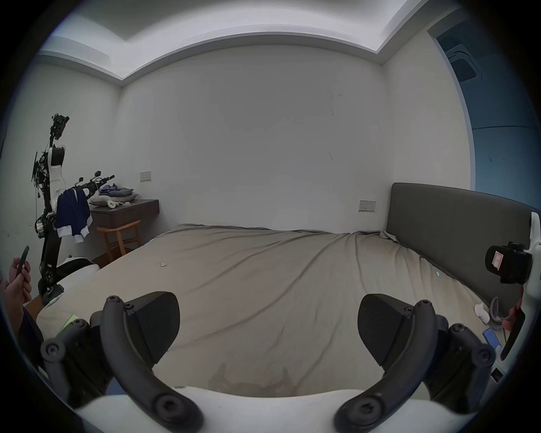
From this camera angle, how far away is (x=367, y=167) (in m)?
1.213

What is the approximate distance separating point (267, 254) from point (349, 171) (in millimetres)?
978

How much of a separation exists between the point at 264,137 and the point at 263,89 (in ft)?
1.516

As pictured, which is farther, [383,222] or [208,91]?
[383,222]

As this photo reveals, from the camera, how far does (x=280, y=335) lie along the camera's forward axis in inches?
14.90

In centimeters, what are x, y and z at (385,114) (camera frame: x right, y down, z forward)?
(109.0, -98.3, 106.3)

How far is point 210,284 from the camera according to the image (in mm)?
595

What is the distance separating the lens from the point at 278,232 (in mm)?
1320

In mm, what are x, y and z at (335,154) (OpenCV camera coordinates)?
(539, -527, 1210)

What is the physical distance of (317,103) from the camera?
111.0cm

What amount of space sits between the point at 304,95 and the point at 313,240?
1217mm

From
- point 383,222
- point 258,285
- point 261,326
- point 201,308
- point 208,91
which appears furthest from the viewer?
point 383,222

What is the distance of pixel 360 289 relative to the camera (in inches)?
22.26

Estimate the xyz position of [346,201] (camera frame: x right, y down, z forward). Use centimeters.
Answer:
(65.9, -14.0, 129.5)

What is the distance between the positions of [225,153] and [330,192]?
3.122 feet

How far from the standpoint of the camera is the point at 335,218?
1336 millimetres

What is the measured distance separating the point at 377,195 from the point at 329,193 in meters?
0.488

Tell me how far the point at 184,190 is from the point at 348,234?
1534mm

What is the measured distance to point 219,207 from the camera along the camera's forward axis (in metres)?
1.364

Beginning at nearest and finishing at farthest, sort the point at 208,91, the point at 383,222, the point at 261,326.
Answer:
the point at 261,326 < the point at 208,91 < the point at 383,222

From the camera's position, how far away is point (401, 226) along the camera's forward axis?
1.060 metres

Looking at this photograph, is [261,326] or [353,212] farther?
[353,212]

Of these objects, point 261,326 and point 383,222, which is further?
point 383,222
